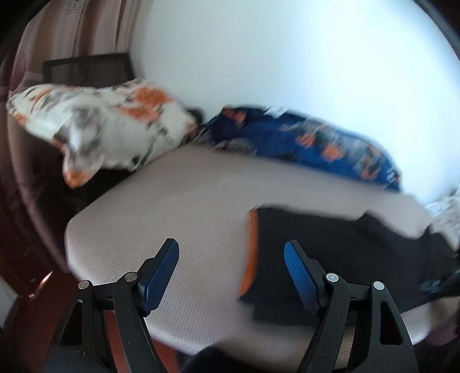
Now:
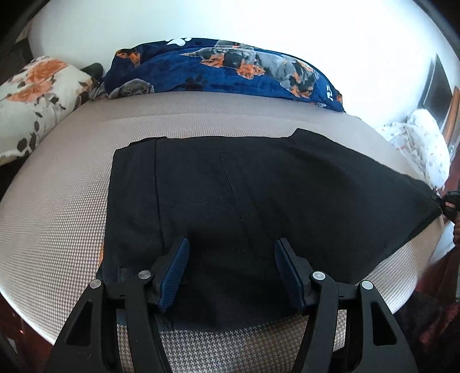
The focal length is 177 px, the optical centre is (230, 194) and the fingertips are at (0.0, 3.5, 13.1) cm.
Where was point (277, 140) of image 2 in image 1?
[350, 222]
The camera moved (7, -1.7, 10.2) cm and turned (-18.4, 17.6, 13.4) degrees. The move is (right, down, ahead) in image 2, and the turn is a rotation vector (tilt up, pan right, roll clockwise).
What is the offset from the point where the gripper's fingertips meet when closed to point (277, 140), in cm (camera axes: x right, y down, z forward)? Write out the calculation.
Match in image 1: (350, 222)
Lens distortion: too large to triangulate
Estimated depth ≈ 24.8 cm
Right of the camera ≈ 7.0 cm
Down from the camera ≈ -8.0 cm
Offset = (right, down, depth) - fingertips = (7.0, -8.0, 24.8) - (0.0, 3.5, 13.1) = (7.0, -11.5, 11.7) cm
Would the fingertips close on that exact spot? no
